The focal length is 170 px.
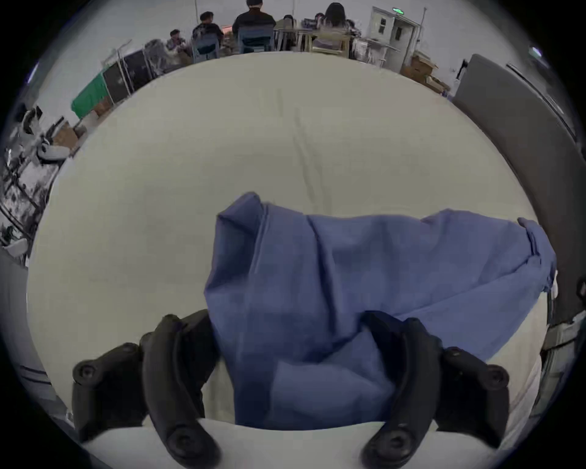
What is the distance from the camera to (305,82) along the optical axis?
276 millimetres
